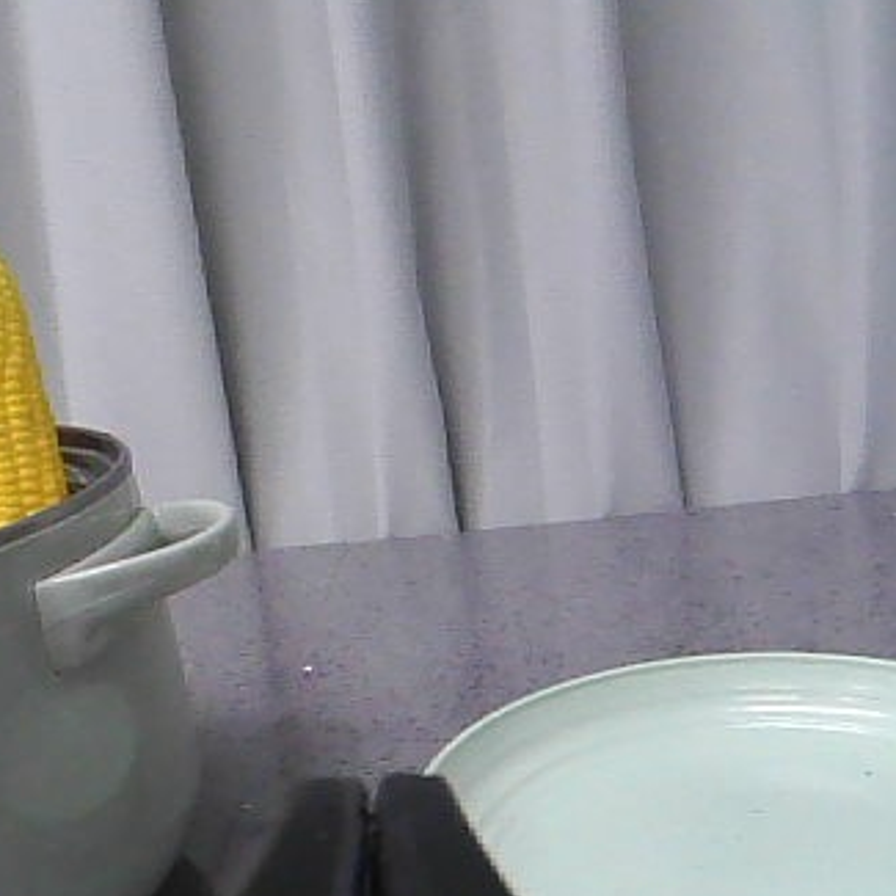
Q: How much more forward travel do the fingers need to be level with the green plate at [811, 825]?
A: 247 millimetres
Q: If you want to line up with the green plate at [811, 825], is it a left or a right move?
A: right
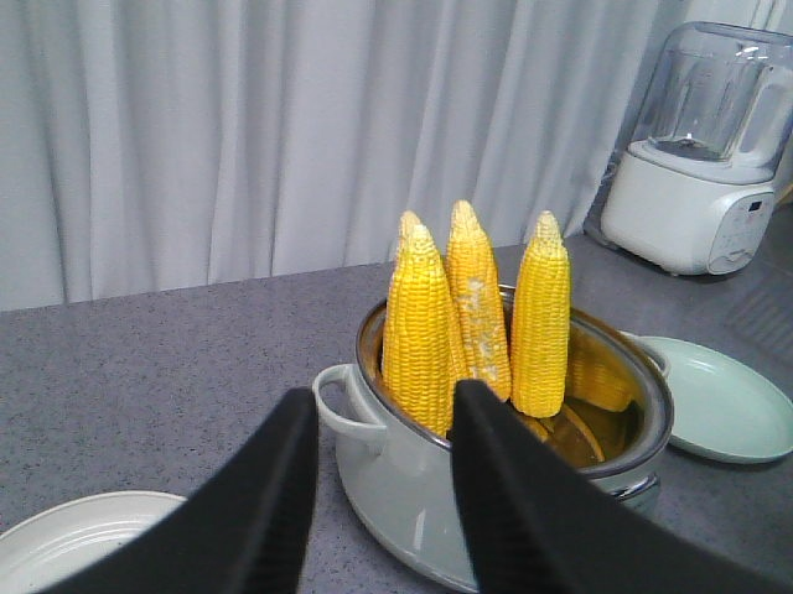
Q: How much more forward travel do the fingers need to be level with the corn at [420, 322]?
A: 280 millimetres
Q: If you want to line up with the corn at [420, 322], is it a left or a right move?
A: right
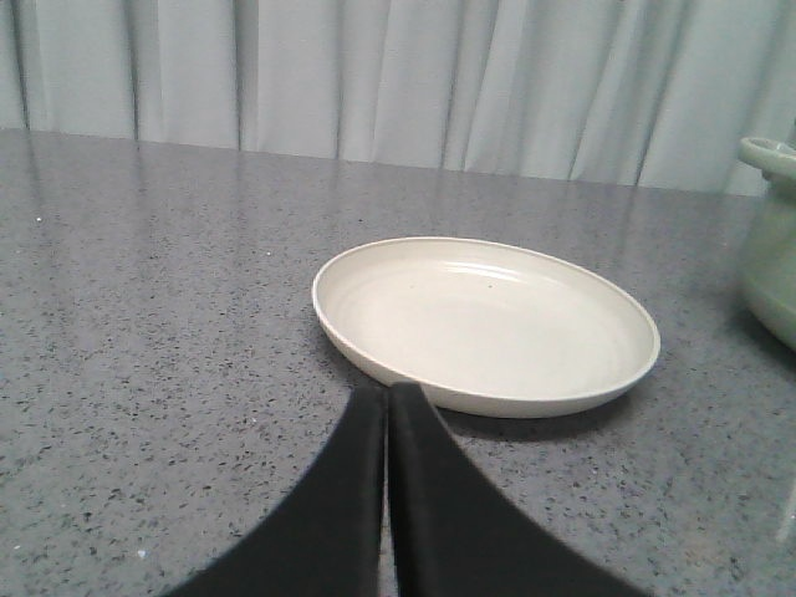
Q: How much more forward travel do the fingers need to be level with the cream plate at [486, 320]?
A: 244 millimetres
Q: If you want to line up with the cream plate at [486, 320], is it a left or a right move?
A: right
